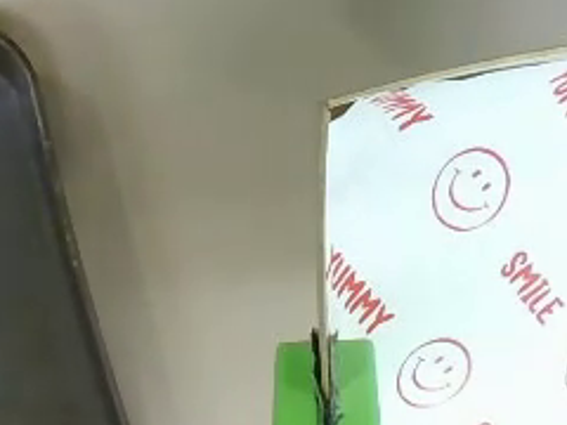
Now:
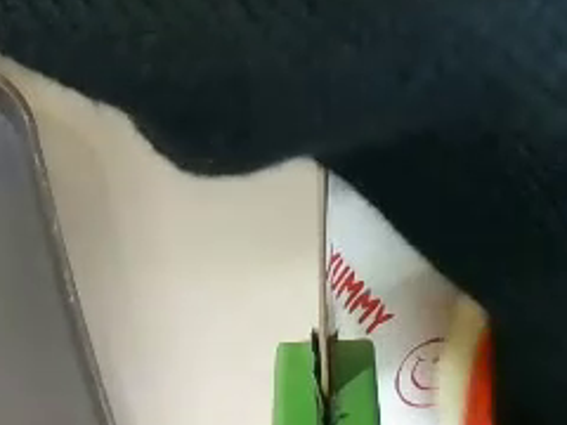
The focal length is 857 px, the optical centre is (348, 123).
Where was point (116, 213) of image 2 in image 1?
[121, 177]
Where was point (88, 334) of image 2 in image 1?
[92, 303]
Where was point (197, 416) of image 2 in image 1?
[203, 387]
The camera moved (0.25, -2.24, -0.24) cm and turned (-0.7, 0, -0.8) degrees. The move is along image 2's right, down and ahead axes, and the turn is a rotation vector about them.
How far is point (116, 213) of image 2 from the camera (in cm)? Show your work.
Same point in image 1: (121, 177)
Lens distortion: too large to triangulate
Depth by eye ~ 37.8 cm
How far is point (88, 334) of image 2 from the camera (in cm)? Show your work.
Same point in image 1: (92, 303)
Lens distortion: too large to triangulate
Depth by eye ~ 39.1 cm
